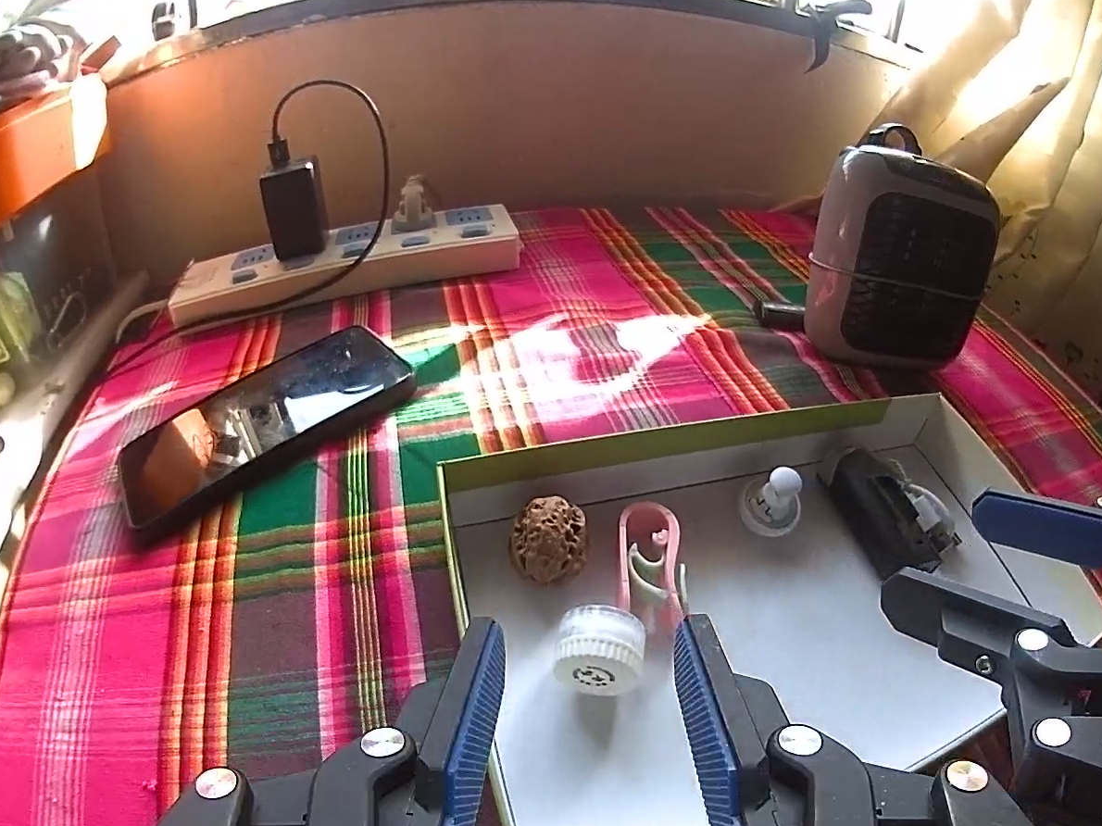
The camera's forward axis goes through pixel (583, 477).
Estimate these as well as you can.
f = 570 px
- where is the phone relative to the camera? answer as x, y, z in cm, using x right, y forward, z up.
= (-13.2, 25.6, 4.5)
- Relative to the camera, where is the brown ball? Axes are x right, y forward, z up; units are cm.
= (-1.2, 18.5, -1.8)
